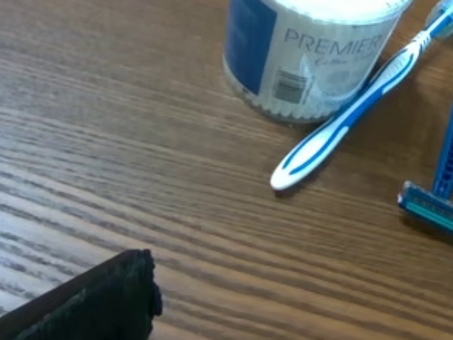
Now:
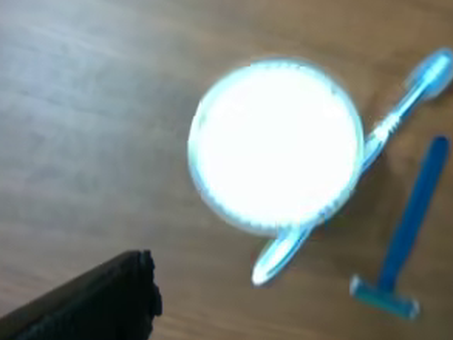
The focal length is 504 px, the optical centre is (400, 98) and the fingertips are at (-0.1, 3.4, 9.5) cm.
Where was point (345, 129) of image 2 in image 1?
out of view
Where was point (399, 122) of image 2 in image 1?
[429, 41]
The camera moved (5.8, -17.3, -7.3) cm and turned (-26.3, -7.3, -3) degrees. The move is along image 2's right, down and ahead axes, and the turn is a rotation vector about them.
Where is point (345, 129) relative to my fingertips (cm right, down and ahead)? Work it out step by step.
Match in image 1: out of view, so can't triangulate
Depth ≈ 24.2 cm
Right of the camera = (x - centre x) * depth / focal length = (345 - 400) * 24.2 / 504 = -2.6 cm
Down from the camera = (y - centre y) * depth / focal length = (129 - 98) * 24.2 / 504 = 1.5 cm
Offset = (right, down, depth) - fingertips = (-2.6, 1.5, 24.2) - (-0.1, 3.4, 9.5) = (-2.5, -1.9, 14.7) cm
Between the fingers? no
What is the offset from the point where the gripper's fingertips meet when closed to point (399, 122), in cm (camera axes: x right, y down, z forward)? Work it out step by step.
Match in image 1: (429, 41)
Lens distortion: small
Without the rotation = (429, 41) rotated by (26.3, 7.3, 3) degrees = (517, -226)
Parallax in y = -226 - 122 = -348 px
Pixels from centre = -226 - 98 = -324 px
Depth = (focal length * move down - pixels from centre * move ahead) / parallax = (504 * (-17.3) - (-324) * (-7.3)) / (-348) = (-8719.2 - 2365.2) / (-348) = -11084.4 / (-348) = 31.9 cm
Right of the camera = (x - centre x) * depth / focal length = (399 - 400) * 31.9 / 504 = -0.1 cm
Down from the camera = (y - centre y) * depth / focal length = (122 - 98) * 31.9 / 504 = 1.5 cm
Offset = (right, down, depth) - fingertips = (-0.1, 1.5, 31.9) - (-0.1, 3.4, 9.5) = (0.0, -1.9, 22.4) cm
Between the fingers? no
